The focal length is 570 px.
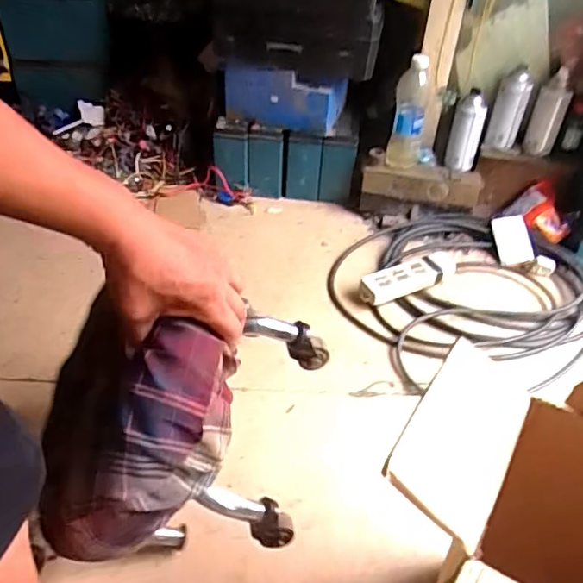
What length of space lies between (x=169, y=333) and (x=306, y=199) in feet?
2.788

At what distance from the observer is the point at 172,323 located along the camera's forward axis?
0.511m

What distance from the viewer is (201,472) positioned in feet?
1.642

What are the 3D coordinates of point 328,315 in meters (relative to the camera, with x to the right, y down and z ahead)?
(0.069, 0.044, 1.071)

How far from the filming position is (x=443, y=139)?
123.6cm

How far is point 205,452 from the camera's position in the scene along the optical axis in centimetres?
50.2

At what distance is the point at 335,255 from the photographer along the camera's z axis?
3.892 ft

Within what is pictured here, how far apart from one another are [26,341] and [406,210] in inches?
31.85

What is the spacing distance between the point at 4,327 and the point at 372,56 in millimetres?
842

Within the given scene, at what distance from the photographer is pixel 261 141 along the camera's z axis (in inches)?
49.16

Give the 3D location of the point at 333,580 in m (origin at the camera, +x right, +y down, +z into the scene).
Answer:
(0.051, 0.354, 0.699)

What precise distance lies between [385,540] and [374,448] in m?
0.132

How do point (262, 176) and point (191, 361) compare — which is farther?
point (262, 176)

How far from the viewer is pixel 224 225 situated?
4.078 feet

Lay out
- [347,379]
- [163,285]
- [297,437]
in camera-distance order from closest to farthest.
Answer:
[163,285] → [297,437] → [347,379]

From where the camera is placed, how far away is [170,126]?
1383 mm

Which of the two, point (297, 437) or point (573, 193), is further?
point (573, 193)

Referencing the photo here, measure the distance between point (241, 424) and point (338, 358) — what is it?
0.699ft

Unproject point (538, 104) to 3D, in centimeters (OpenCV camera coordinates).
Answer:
(50.6, -38.2, 116.9)

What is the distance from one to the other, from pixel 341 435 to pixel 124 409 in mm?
429

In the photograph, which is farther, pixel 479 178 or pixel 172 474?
pixel 479 178

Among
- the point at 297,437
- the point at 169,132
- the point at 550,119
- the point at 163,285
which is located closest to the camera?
the point at 163,285

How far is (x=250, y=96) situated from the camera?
3.940 ft
